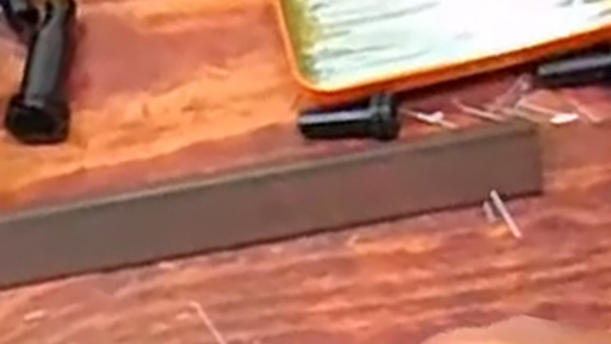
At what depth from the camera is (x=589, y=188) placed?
0.492m

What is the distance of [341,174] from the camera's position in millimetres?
496

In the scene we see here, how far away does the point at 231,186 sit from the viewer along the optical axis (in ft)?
1.631

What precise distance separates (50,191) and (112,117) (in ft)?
0.128

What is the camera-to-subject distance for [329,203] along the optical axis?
0.494 metres

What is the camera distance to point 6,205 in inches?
20.43

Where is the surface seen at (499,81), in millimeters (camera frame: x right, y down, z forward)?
(78, -36, 523)

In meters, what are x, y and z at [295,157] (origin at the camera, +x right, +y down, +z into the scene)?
(-0.004, -0.006, 0.513)

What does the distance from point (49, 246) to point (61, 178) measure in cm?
3.7

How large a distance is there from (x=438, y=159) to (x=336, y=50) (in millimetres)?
73

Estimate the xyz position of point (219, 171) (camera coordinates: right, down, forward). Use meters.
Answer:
(-0.033, 0.000, 0.514)

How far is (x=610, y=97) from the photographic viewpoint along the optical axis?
0.516 m

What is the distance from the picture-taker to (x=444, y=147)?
0.495 meters

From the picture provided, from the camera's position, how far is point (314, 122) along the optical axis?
51.4cm

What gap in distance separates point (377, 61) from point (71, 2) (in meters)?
0.133

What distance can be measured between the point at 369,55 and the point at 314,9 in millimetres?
35

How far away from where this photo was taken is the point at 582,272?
476 millimetres

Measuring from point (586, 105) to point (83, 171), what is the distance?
20.0cm
